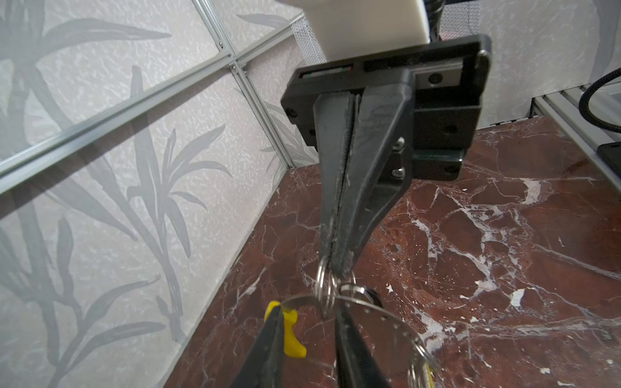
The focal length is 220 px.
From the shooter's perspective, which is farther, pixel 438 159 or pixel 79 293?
pixel 79 293

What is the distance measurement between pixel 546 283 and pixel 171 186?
676mm

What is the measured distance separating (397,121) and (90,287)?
52.9 centimetres

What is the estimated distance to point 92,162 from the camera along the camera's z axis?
392 millimetres

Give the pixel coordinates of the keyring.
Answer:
(383, 314)

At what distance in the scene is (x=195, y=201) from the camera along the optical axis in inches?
21.71

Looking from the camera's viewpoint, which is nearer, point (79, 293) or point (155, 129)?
point (79, 293)

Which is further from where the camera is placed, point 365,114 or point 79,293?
point 79,293

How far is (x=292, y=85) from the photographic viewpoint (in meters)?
0.129

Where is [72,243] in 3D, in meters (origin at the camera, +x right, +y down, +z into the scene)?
(-0.393, 0.078, 0.361)

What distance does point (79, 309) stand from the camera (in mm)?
357

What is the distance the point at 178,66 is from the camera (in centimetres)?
54.5

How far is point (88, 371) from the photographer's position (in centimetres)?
35.7

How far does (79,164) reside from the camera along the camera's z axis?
14.84 inches

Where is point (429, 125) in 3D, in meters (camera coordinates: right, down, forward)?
(0.064, -0.034, 0.116)

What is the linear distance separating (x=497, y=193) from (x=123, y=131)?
0.726m

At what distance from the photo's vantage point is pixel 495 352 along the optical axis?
0.255 meters

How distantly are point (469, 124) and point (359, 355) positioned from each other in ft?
0.356

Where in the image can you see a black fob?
[371,295]
